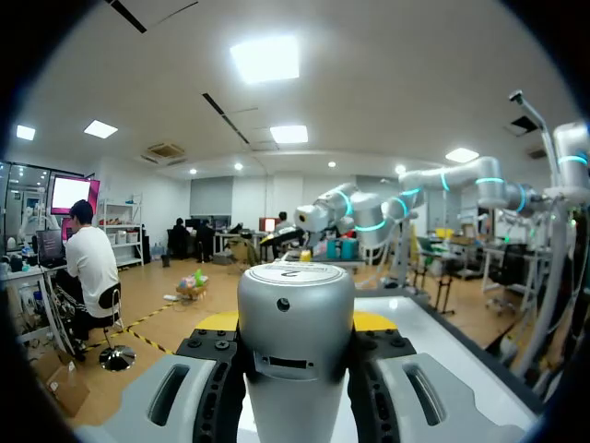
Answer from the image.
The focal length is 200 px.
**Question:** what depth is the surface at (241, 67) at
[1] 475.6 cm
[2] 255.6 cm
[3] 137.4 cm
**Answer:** 3

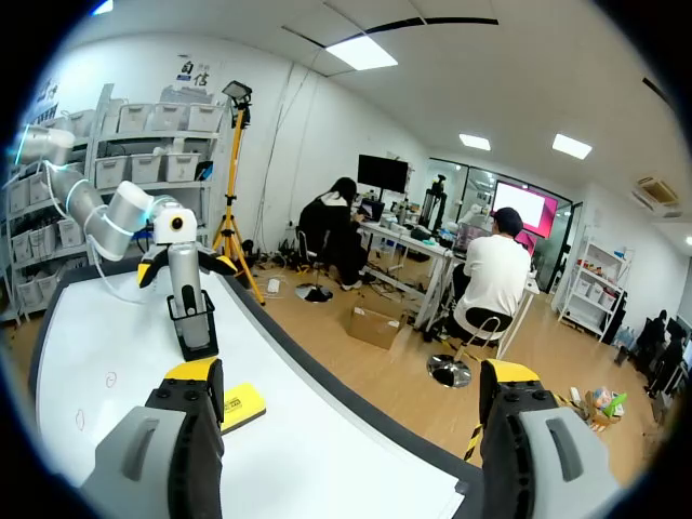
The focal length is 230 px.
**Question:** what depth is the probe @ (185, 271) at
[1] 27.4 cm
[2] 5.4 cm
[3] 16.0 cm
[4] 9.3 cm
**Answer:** 1

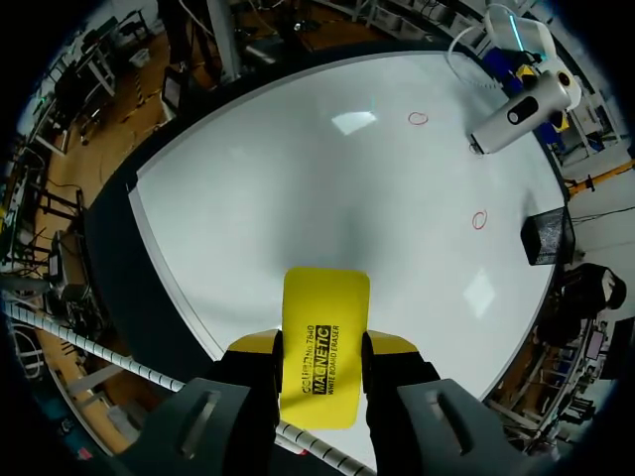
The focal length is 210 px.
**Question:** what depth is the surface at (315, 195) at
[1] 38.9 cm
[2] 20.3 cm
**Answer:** 2

